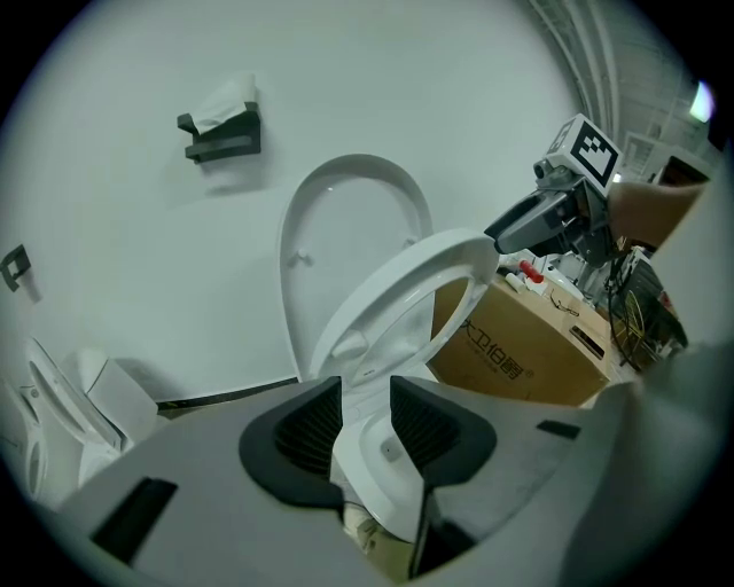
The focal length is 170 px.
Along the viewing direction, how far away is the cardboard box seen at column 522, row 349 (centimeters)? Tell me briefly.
It's about 49.9 centimetres away.
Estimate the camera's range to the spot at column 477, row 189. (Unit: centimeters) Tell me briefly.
I'd say 62.9 centimetres.
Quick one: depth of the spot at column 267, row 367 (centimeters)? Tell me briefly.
Estimated at 71.0 centimetres.
